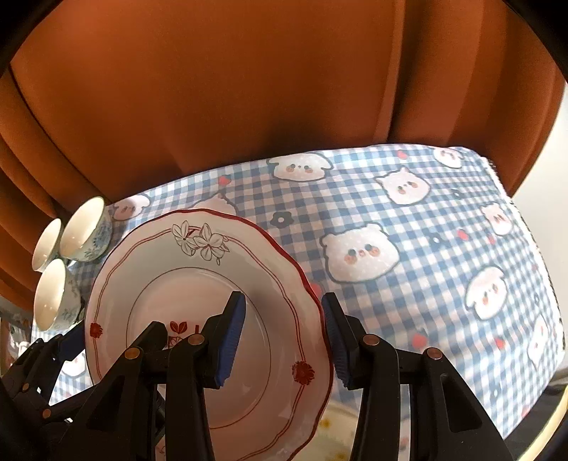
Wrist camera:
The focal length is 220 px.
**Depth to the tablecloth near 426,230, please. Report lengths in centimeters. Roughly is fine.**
That's 27 cm.

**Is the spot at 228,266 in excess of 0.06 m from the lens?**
yes

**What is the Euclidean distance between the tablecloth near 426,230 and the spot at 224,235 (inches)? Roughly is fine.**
approx 11 in

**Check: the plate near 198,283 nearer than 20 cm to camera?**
yes

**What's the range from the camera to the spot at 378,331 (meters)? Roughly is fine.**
Its depth is about 0.21 m.

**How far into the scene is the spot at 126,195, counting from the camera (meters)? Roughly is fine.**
Estimated at 0.37 m.

